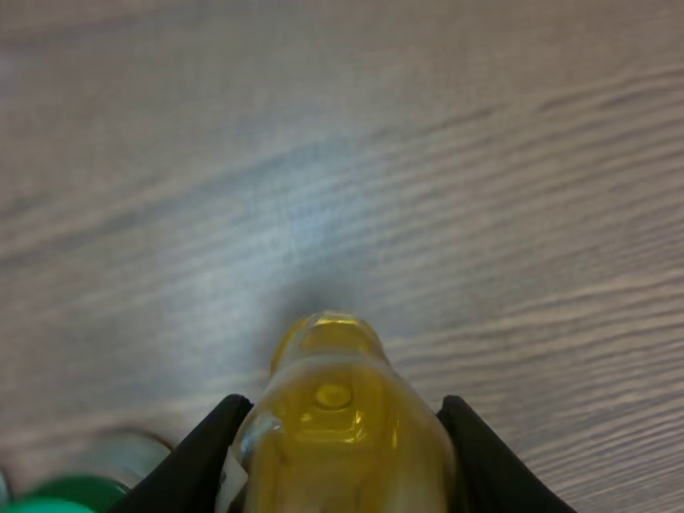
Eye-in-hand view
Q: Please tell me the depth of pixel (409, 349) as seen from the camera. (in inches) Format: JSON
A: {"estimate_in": 10.3}
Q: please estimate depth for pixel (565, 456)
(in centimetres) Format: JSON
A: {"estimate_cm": 26.5}
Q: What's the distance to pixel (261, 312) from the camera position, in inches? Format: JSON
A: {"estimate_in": 10.0}
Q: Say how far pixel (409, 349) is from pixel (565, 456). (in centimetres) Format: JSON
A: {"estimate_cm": 11.0}
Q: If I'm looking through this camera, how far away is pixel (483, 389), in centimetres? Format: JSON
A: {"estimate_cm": 26.3}
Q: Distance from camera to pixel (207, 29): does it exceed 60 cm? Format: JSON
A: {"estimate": false}
